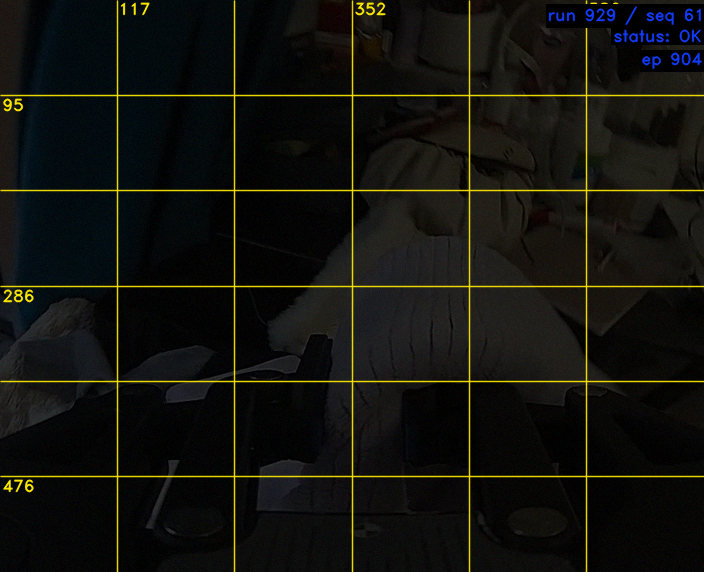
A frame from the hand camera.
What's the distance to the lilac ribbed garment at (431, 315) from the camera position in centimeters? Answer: About 11 cm
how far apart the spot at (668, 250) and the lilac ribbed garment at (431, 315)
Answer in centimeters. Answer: About 70 cm
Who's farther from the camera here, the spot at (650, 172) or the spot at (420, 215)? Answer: The spot at (650, 172)
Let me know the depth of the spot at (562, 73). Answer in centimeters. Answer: About 89 cm
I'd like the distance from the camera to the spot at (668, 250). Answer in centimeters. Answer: About 68 cm
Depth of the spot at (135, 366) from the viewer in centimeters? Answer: About 54 cm
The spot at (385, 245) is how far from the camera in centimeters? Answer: About 61 cm
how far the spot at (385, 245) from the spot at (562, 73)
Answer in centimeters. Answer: About 52 cm
